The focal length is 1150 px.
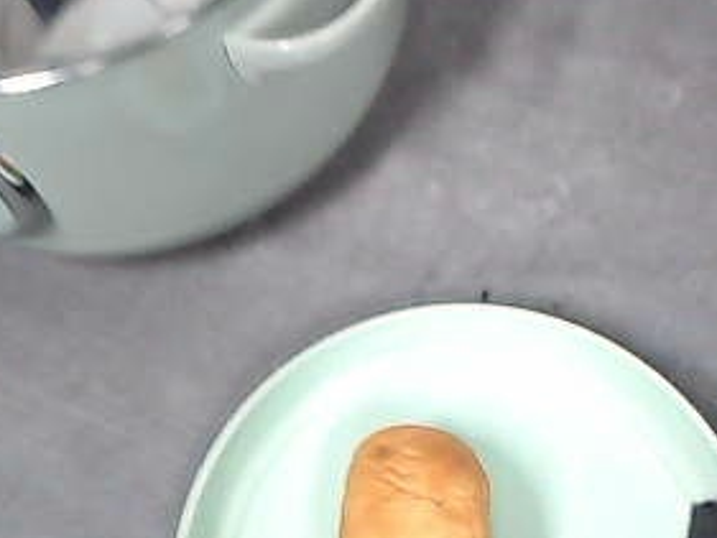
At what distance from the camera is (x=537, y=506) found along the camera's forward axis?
41.4 centimetres

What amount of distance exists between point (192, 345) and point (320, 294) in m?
0.06

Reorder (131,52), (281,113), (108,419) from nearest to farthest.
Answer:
1. (131,52)
2. (281,113)
3. (108,419)

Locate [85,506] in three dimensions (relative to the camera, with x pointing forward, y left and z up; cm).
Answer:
(45.4, 10.9, -9.5)

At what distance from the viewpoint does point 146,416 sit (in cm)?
46.8

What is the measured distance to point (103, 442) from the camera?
0.47 metres

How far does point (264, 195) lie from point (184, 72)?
0.269 feet

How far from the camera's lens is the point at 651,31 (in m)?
0.51

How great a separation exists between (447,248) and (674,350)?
3.86 inches

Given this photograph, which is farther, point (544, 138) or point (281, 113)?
point (544, 138)

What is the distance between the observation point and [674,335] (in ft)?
1.46

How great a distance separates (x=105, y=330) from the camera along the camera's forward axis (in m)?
0.49

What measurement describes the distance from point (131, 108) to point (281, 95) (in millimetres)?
57

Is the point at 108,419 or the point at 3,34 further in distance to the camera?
the point at 3,34

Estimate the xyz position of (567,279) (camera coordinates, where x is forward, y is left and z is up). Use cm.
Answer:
(46.3, -8.3, -0.4)

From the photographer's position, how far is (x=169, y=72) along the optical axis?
1.291 ft

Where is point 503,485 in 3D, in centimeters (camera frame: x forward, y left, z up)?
(42.0, -5.2, -7.8)

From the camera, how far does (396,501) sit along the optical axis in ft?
1.25

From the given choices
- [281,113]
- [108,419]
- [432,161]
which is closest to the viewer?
[281,113]

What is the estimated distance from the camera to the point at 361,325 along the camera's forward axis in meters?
0.44

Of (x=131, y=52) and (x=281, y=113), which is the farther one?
(x=281, y=113)

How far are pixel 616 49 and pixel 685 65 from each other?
0.03m

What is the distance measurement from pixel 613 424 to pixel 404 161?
0.15 meters
